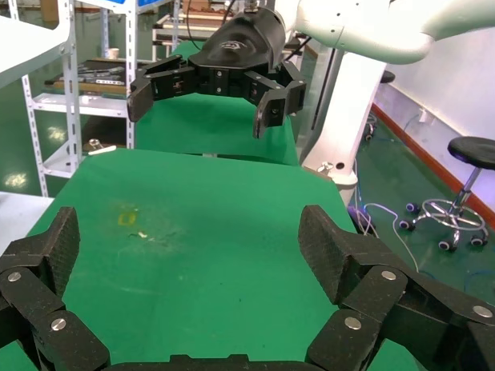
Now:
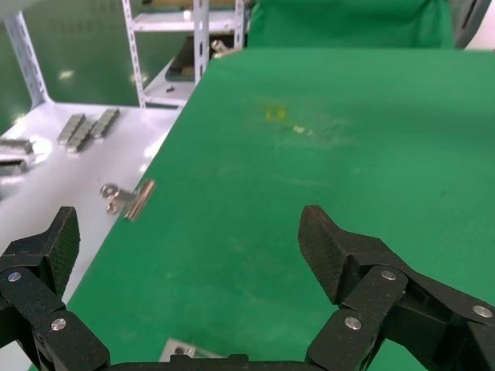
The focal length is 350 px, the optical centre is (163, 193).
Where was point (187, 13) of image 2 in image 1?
[84, 98]
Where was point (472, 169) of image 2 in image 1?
[264, 278]
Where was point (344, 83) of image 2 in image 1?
[190, 191]
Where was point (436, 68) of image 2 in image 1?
[261, 182]
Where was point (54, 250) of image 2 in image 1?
on the gripper
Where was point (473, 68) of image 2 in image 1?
[286, 184]
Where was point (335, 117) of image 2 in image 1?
[175, 225]
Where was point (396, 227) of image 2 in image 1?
[197, 334]
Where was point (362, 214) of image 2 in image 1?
[173, 322]
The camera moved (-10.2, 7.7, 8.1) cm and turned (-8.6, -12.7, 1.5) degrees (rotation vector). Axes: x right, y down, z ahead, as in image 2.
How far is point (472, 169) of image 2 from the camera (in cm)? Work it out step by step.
Match in image 1: (264, 278)
Lens distortion: small
Without the rotation = (264, 278) rotated by (8.6, 12.7, -1.5) degrees = (353, 225)
Shift in x = 353 - 472 = -119 px
Pixels from centre = 353 - 163 = 190 px
Depth = (focal length * move right - pixels from centre * move ahead) / shift = (350 * (-10.2) - 190 * 8.1) / (-119) = (-3570 - 1539) / (-119) = -5109 / (-119) = 42.9 cm
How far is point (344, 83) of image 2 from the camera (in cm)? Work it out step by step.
Match in image 1: (190, 191)
Lens distortion: small
Without the rotation = (190, 191) rotated by (8.6, 12.7, -1.5) degrees = (271, 135)
Shift in x = 271 - 344 = -73 px
Pixels from centre = 271 - 163 = 108 px
Depth = (focal length * move right - pixels from centre * move ahead) / shift = (350 * (-10.2) - 108 * 8.1) / (-73) = (-3570 - 874.8) / (-73) = -4444.8 / (-73) = 60.9 cm
